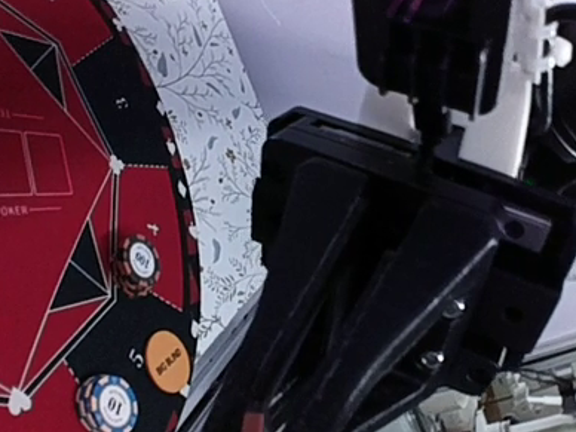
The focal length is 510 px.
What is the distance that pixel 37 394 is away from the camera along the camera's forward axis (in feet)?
0.87

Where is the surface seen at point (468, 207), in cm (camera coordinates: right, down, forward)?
(4.5, -0.2, 12.0)

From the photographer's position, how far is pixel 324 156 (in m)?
0.14

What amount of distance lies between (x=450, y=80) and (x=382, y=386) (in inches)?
3.23

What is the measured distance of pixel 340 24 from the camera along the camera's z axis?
2.312 ft

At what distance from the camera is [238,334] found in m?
0.48

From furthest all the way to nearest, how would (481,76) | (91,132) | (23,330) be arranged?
(91,132) > (23,330) > (481,76)

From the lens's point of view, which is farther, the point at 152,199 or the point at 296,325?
the point at 152,199

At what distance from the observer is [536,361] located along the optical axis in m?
0.74

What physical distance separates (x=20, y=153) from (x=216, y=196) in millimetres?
245

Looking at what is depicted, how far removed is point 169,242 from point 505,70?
374 mm

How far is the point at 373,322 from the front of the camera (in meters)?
0.10

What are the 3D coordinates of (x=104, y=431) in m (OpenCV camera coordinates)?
(-0.117, 0.134, 0.286)

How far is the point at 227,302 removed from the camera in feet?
1.60

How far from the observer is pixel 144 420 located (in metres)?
0.33

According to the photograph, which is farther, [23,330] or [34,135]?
[34,135]

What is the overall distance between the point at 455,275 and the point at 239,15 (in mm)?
727

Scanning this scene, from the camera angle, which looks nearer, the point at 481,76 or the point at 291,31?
the point at 481,76

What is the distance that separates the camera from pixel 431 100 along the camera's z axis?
0.11m

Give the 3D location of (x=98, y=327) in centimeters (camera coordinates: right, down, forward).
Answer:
(-13.1, 7.6, 32.9)

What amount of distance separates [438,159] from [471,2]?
6.0cm

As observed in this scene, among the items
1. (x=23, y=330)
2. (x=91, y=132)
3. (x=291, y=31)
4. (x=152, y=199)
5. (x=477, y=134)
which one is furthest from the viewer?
(x=291, y=31)

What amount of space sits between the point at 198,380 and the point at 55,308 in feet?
0.49
